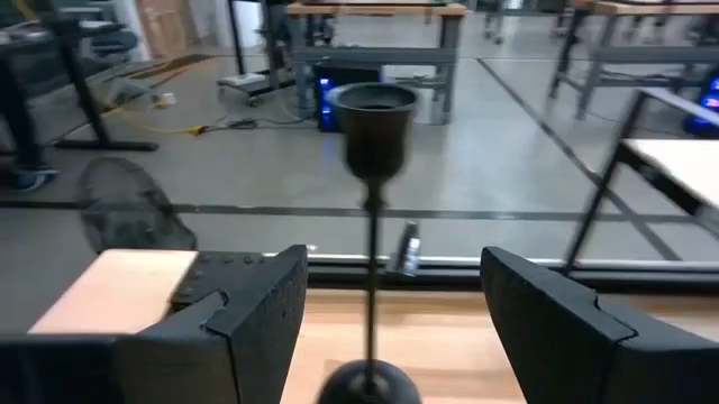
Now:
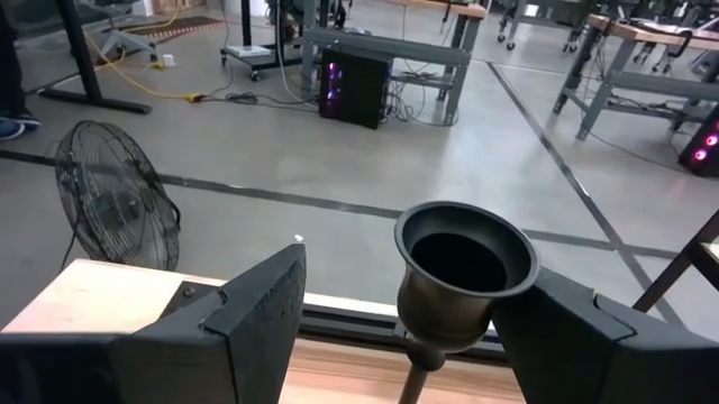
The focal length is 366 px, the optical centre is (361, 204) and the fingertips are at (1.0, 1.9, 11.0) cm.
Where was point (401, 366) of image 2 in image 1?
[406, 300]
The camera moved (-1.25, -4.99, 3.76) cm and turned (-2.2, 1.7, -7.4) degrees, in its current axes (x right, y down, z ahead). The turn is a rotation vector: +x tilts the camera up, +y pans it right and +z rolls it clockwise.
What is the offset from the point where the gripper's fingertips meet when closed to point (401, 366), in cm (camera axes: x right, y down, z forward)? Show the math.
Match in image 1: (406, 300)
Lens distortion: small
Without the rotation = (406, 300) rotated by (2.2, -1.7, 7.4) degrees = (383, 289)
Disparity in y = 289 - 366 = -77 px
Pixels from centre = 289 - 204 = 85 px
Depth = (focal length * move down - pixels from centre * move ahead) / disparity = (366 * (-4.99) - 85 * 3.76) / (-77) = (-1826.34 - 319.6) / (-77) = -2145.94 / (-77) = 27.9 cm
Right of the camera = (x - centre x) * depth / focal length = (401 - 361) * 27.9 / 366 = 3.0 cm
Down from the camera = (y - centre y) * depth / focal length = (366 - 204) * 27.9 / 366 = 12.3 cm
Offset = (right, down, depth) - fingertips = (3.0, 12.3, 27.9) - (1.0, 1.9, 11.0) = (2.0, 10.4, 16.9) cm
Between the fingers? no
